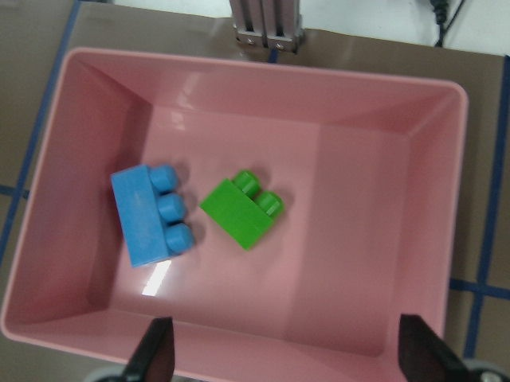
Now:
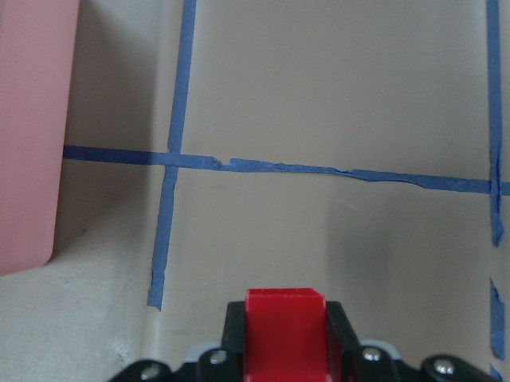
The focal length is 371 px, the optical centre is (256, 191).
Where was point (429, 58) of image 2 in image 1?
out of view
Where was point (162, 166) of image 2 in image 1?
[470, 294]
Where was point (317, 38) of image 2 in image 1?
out of view
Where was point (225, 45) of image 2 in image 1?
out of view
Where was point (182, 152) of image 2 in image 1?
[486, 284]
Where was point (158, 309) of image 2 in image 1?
out of view
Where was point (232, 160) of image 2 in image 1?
out of view
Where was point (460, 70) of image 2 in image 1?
out of view
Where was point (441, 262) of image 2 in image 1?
out of view
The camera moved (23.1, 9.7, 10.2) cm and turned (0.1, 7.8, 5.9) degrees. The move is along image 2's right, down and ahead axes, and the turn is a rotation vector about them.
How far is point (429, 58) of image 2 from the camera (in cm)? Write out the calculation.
In image 1: out of view, so can't triangulate
Estimated depth ≈ 28.5 cm
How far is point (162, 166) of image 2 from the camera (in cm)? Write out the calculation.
In image 1: (470, 294)
Lens distortion: small
With the camera's turn undone = (470, 294) rotated by (-0.1, -7.8, -5.9) degrees = (416, 269)
Parallax in x = 416 - 162 = 254 px
Pixels from centre = 416 - 256 = 160 px
Depth = (focal length × move right - pixels from centre × move ahead) / parallax = (371 × 23.1 - 160 × 10.2) / 254 = (8570.1 - 1632) / 254 = 6938.1 / 254 = 27.3 cm
